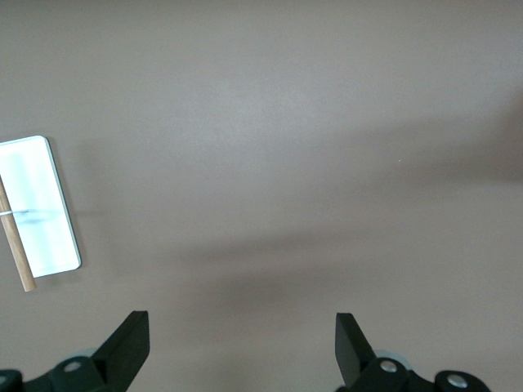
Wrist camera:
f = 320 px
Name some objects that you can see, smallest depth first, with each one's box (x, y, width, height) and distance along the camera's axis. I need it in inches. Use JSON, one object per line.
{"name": "wooden stick", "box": [0, 176, 37, 116], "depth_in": 18.5}
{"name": "white rectangular board", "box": [0, 136, 81, 142], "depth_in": 21.1}

